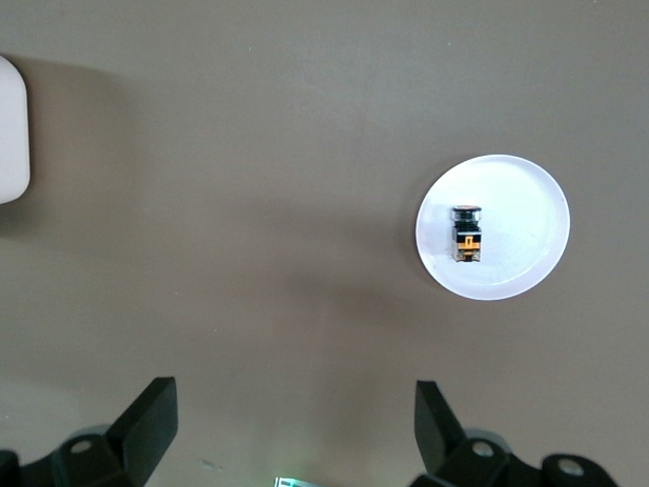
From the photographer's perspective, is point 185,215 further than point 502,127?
Yes

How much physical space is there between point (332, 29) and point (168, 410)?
1.549 feet

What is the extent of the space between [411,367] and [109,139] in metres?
0.527

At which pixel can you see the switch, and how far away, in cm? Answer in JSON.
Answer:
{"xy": [468, 231], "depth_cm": 48.7}

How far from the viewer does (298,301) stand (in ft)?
1.892

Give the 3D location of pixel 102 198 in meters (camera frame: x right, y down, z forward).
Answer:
(-0.315, -0.064, 0.575)

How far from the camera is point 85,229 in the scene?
1.937 ft

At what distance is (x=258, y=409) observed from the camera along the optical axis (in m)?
0.628

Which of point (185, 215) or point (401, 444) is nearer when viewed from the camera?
point (185, 215)

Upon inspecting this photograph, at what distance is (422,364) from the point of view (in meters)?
0.577

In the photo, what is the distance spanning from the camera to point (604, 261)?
0.513 meters

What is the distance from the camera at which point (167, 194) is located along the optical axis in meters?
0.562

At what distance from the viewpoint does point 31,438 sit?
2.289ft

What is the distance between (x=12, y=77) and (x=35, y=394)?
0.498 metres

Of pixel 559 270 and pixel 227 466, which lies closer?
pixel 559 270

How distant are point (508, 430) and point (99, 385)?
2.087ft

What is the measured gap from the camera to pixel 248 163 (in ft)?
1.766

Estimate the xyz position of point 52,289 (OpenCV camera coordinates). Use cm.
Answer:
(-41.8, 7.1, 62.1)
